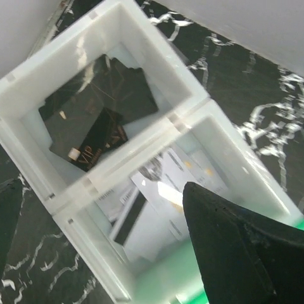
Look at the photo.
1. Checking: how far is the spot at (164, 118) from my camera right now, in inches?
It's 9.2 inches away.
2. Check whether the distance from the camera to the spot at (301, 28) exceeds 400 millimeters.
Nope
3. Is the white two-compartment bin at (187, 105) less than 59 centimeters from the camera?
Yep
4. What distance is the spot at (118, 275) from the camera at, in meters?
Its depth is about 0.263 meters.
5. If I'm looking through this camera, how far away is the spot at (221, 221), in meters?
Roughly 0.106 meters from the viewpoint.
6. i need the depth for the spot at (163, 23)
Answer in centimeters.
About 32.1 centimeters.
